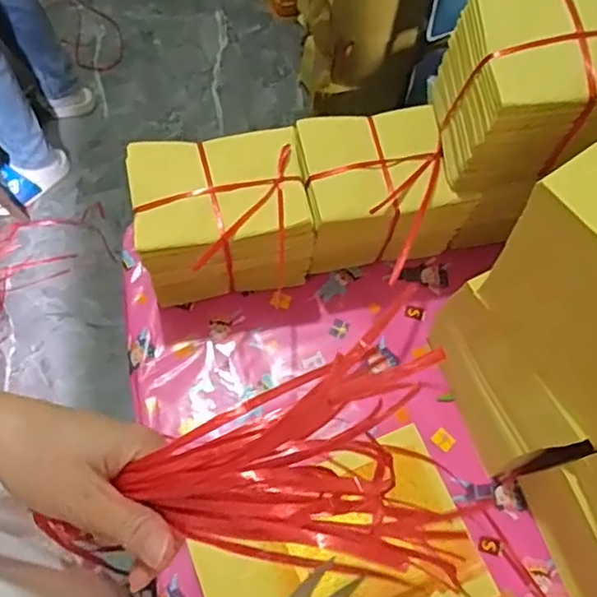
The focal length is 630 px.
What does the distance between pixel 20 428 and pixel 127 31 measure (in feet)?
5.61

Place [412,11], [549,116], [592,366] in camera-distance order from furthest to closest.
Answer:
[412,11] > [549,116] > [592,366]

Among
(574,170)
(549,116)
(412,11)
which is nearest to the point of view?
(574,170)

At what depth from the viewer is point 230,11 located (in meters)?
1.79

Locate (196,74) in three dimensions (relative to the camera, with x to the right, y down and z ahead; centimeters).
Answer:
(-27.4, -60.5, 168.9)

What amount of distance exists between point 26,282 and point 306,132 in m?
1.09

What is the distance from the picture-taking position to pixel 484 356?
0.56 m

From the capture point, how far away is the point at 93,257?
151.4 cm

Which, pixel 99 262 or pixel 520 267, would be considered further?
pixel 99 262

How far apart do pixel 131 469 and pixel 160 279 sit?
1.044 feet

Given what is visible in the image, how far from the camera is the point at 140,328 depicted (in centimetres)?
67.5

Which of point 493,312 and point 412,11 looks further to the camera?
point 412,11

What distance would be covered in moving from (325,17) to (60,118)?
2.417ft

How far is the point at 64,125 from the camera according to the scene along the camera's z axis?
1655 millimetres

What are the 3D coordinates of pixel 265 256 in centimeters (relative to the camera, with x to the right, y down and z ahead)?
(-3.2, -4.1, 60.7)

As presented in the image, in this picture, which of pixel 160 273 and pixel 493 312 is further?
pixel 160 273

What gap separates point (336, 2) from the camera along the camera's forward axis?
4.440 feet

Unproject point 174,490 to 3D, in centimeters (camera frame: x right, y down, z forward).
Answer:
(-6.0, 9.3, 30.3)

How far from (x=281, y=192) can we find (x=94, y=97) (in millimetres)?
1299

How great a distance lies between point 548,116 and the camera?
508 millimetres

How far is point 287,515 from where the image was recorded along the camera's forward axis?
28.9 cm

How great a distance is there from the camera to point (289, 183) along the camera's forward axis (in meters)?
0.60

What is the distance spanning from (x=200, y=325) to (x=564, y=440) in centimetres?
37.2
